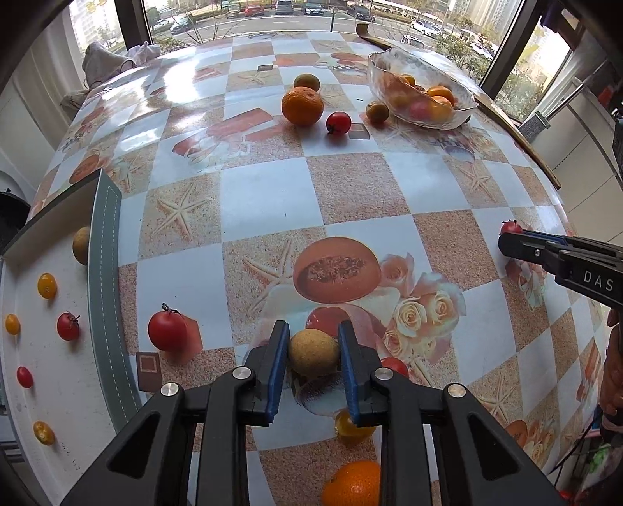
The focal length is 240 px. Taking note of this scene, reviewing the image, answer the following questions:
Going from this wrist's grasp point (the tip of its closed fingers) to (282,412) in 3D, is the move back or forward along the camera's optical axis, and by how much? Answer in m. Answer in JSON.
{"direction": "back", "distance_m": 0.018}

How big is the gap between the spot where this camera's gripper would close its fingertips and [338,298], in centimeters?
2.3

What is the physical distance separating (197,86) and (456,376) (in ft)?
1.285

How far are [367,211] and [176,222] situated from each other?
13.3cm

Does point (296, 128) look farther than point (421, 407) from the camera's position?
Yes

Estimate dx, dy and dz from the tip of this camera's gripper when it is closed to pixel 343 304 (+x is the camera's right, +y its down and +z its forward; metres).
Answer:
(0.017, -0.013, 0.005)

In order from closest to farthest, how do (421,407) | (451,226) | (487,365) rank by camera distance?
1. (421,407)
2. (487,365)
3. (451,226)

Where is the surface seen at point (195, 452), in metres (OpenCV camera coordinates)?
(-0.071, 0.111, 0.098)

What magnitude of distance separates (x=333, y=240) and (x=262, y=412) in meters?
0.109

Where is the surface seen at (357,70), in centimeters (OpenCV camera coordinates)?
(5.9, -26.7, 24.3)

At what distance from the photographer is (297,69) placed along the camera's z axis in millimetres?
232

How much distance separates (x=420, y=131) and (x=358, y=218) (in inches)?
5.54

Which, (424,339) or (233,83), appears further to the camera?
(233,83)

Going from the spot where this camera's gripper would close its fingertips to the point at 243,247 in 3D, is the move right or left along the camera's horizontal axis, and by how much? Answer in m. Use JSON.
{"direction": "left", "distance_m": 0.043}

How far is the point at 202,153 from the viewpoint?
0.555 feet

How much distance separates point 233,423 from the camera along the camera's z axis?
2.11 inches

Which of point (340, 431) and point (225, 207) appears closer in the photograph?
point (340, 431)

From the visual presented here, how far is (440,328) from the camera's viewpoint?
13.4cm

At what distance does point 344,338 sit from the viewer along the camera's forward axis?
0.338 ft

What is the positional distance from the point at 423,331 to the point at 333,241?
80mm

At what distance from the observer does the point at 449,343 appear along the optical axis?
131 mm

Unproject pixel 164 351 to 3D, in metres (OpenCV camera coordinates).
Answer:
(-0.089, 0.051, 0.117)

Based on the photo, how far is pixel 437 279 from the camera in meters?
0.146

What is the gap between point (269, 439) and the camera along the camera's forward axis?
0.106 meters

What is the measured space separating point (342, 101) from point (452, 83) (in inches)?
5.89

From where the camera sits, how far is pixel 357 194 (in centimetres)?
16.3

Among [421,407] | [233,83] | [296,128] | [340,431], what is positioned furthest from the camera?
[233,83]
